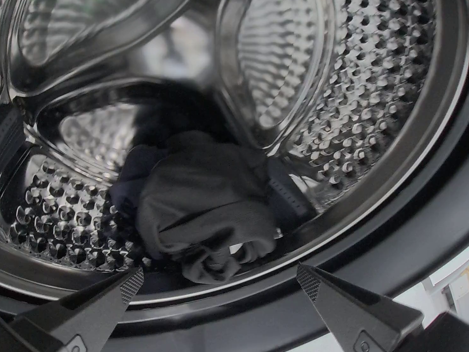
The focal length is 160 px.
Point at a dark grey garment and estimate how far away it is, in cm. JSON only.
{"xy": [202, 202], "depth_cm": 13.4}
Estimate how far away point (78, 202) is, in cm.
21.7
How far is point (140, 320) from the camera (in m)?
0.104
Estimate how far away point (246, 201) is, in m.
0.144
